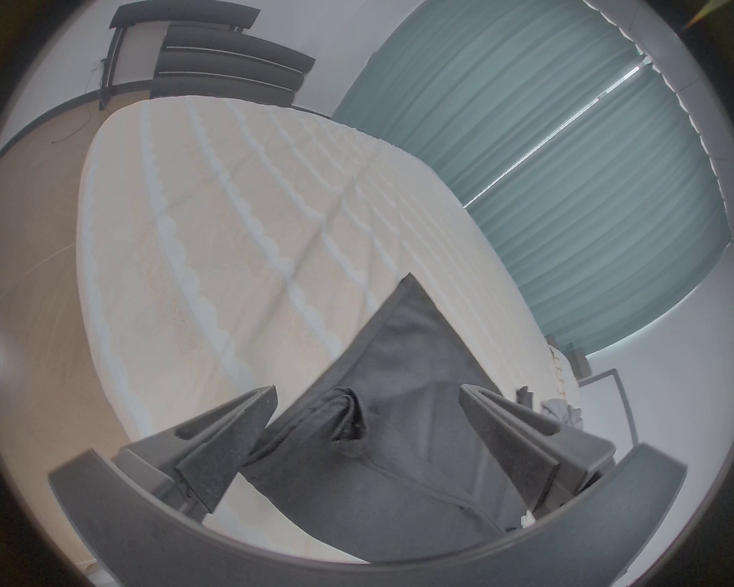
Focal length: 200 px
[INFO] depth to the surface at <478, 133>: 109.1 centimetres.
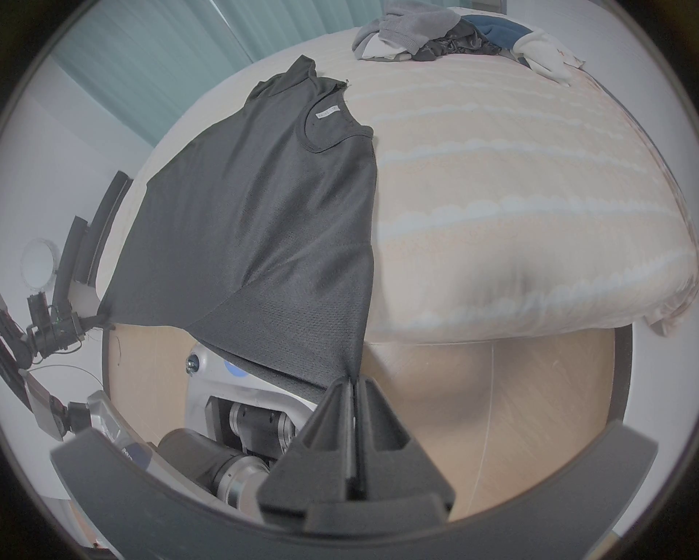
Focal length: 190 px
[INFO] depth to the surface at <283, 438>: 32.0 centimetres.
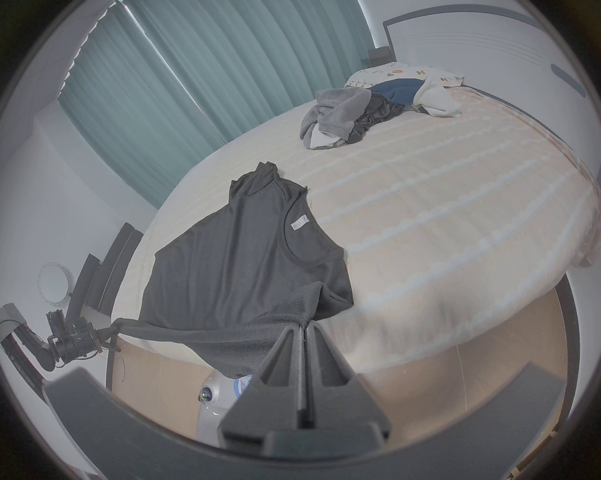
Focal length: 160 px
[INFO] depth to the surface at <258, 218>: 34.7 centimetres.
